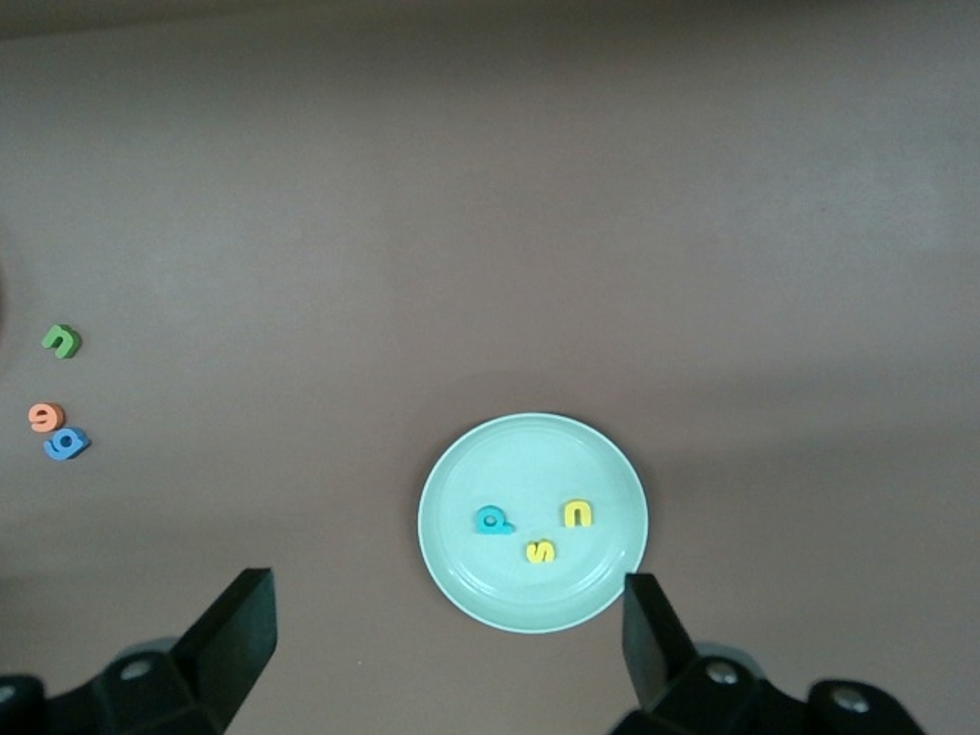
Distance between end-effector fingertips and the round mint-green plate at (498,490)? I need it in mm. No need to be exact.
Answer:
367 millimetres
